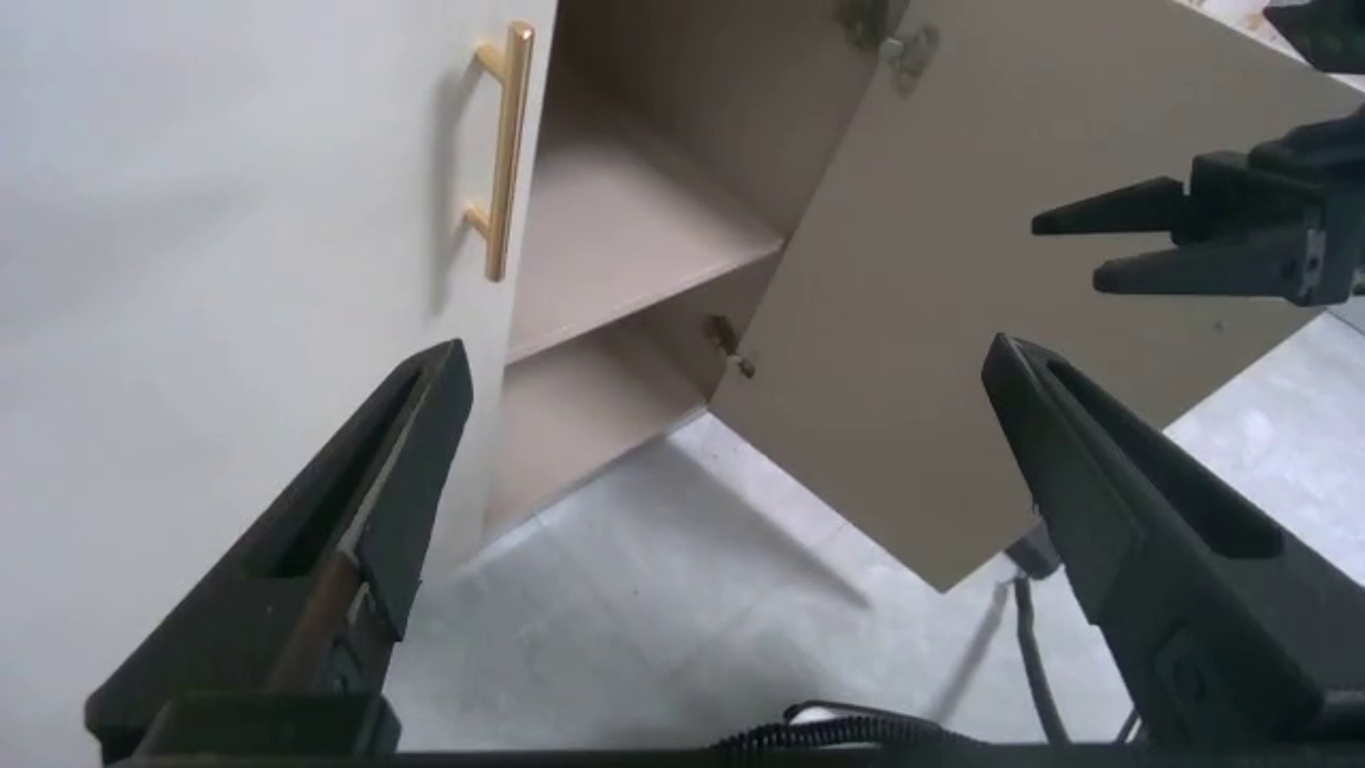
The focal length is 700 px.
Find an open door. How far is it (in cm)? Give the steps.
Location: (1003, 254)
Opposite edges: (824, 176), (1228, 380)
Size in pixels = sqrt((1228 - 824)^2 + (380 - 176)^2) = 453 px
Real size ≈ 39.6 cm
Depth = focal length * real size / size in pixels = 700 * 39.6 / 453 = 61.2 cm
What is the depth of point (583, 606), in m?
0.874
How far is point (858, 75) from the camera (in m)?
0.656
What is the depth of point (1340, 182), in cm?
31.5
